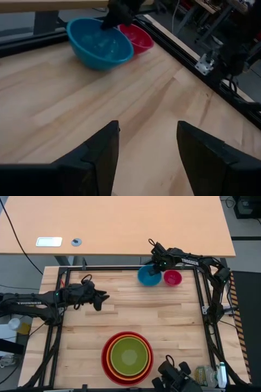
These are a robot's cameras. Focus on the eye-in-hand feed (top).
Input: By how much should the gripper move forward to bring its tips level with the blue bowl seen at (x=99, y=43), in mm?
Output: 372
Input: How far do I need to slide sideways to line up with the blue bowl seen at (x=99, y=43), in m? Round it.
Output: left: 0.10
